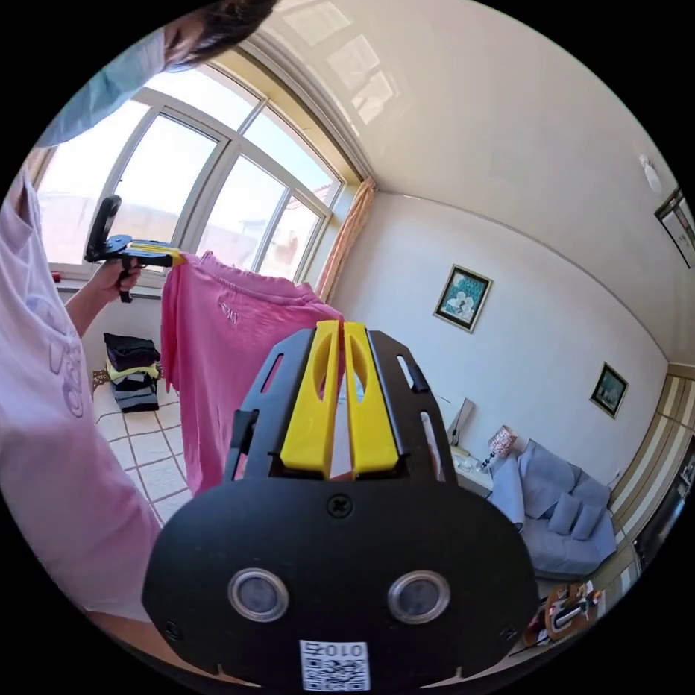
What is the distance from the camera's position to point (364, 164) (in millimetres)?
2011

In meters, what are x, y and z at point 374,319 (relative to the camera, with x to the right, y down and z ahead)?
(0.335, -0.341, 2.554)

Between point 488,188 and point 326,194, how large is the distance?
199.0cm

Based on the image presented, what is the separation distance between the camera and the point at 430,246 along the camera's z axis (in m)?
2.26

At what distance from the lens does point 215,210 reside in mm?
1382

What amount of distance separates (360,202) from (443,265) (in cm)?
131.0

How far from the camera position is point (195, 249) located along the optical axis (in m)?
1.37

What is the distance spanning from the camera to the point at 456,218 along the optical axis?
6.893ft

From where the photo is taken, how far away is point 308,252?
259.1 centimetres

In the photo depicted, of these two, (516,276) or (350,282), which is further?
(350,282)

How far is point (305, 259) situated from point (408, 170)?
5.571 feet

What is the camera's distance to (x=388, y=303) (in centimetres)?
248.2

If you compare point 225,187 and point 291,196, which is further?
point 291,196

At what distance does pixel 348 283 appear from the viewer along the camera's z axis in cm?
271.1

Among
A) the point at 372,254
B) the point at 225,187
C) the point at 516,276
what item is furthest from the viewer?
the point at 372,254

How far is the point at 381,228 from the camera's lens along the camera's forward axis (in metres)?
2.52

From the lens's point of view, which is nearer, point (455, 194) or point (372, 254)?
point (455, 194)

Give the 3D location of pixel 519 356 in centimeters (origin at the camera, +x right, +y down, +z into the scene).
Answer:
(186.1, 8.6, 183.1)

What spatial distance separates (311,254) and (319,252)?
0.376 ft

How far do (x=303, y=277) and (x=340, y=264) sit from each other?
1.697 feet

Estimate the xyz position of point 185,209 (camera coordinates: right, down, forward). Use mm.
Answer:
(-1280, -1099, 1146)

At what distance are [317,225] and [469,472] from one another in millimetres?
3392

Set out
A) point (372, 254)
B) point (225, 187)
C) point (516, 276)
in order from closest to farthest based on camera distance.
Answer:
point (225, 187) < point (516, 276) < point (372, 254)
